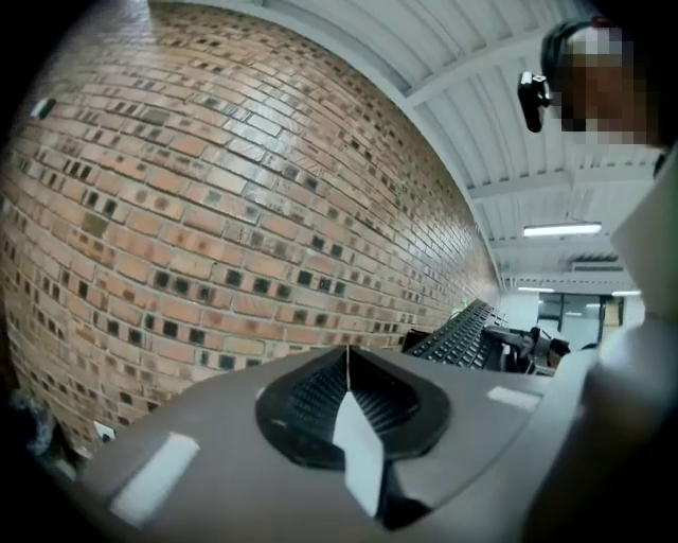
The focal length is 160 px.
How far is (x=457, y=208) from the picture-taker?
1.29 m

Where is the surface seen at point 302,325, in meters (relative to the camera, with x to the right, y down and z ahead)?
(-0.127, 0.178, 0.492)

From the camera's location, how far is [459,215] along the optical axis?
51.81 inches

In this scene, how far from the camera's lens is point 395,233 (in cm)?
73.9

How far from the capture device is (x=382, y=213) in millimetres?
689

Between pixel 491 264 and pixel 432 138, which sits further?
pixel 491 264

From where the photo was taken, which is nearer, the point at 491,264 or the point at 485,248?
the point at 485,248

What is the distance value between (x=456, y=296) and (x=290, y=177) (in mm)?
1523

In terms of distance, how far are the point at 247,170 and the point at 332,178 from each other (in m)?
0.29

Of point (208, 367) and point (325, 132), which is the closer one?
point (208, 367)

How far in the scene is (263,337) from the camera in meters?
0.42

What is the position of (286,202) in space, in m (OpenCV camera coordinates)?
(-0.171, -0.209, 0.457)

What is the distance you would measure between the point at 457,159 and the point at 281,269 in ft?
7.41

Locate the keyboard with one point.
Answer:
[461,337]

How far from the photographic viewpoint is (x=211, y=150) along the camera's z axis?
319 millimetres

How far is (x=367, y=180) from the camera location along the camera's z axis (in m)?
0.63

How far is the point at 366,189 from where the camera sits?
63.1cm

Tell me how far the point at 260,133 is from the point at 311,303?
1.939 feet
